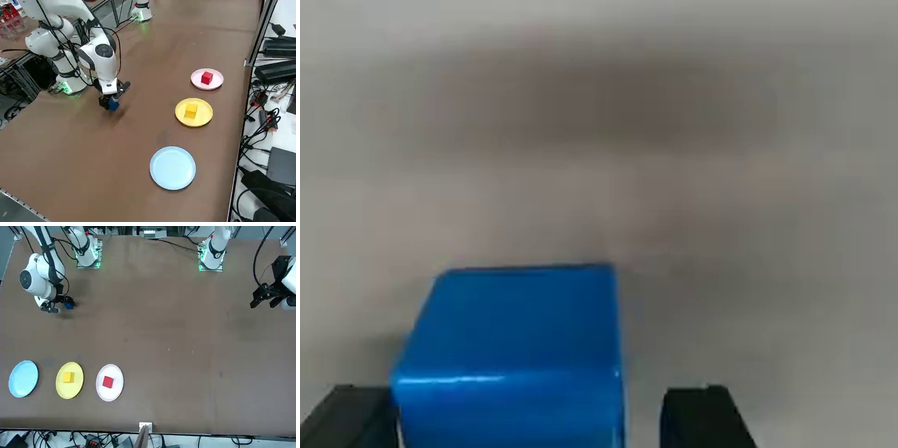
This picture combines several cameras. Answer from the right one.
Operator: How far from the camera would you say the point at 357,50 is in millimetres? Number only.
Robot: 150
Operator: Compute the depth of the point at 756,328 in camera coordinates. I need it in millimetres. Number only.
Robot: 185
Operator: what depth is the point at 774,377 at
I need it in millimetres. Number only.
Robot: 192
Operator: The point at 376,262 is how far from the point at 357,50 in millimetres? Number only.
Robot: 59
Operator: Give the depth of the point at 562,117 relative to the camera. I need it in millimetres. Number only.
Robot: 158
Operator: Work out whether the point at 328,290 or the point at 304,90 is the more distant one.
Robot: point at 328,290
